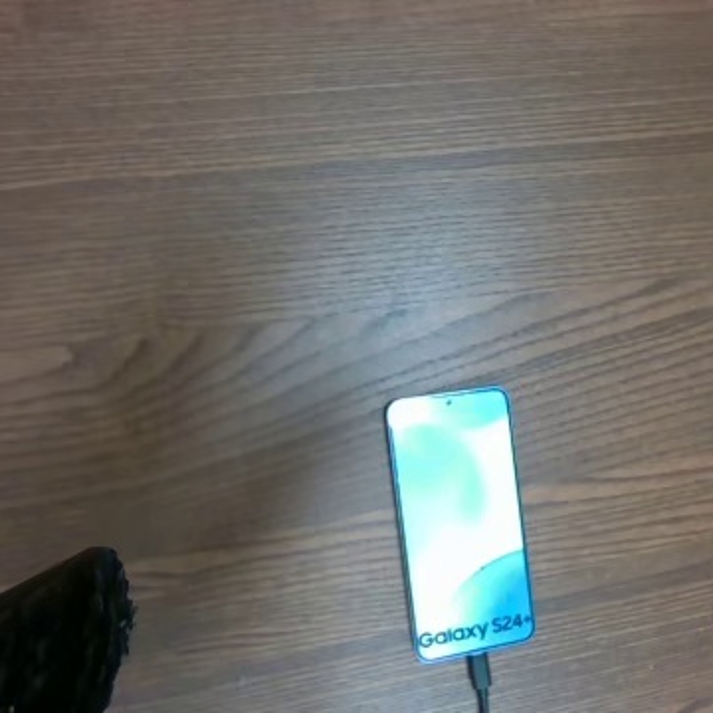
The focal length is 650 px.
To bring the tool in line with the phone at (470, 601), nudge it right.
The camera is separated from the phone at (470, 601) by 39 cm.
